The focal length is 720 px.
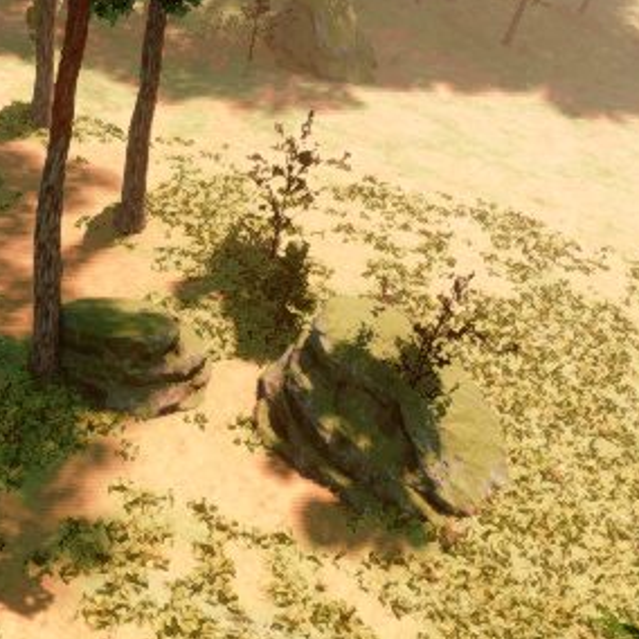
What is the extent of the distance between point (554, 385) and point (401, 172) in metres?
16.5

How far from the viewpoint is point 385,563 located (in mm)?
19958

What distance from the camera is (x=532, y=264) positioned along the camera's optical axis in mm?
35009

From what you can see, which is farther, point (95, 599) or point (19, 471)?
point (19, 471)

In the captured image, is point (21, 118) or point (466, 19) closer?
point (21, 118)

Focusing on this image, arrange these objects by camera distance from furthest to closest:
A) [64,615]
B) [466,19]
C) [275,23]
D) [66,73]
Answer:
[466,19]
[275,23]
[66,73]
[64,615]

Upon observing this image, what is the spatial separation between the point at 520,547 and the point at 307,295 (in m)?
10.4

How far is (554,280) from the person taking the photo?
3429 cm

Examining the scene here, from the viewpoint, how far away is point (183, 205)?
105 ft

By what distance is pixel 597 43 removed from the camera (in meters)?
64.8

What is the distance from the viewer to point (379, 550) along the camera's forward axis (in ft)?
66.3

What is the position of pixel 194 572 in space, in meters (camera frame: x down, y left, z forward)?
(6.25, 3.13, 17.40)

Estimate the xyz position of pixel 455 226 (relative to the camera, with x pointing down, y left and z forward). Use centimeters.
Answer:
(-441, -603, 3638)

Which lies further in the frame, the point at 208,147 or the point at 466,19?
the point at 466,19

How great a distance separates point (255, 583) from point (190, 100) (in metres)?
32.7

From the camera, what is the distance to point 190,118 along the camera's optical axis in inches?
1600

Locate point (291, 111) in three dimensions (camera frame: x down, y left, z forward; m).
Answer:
(-12.42, 1.99, 43.84)

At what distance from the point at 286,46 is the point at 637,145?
76.9 feet

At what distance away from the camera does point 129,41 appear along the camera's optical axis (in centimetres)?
4891

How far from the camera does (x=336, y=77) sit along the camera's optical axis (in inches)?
2003

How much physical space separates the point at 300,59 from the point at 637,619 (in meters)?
40.6

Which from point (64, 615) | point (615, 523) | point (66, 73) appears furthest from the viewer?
point (615, 523)

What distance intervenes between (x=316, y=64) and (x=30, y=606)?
141 feet
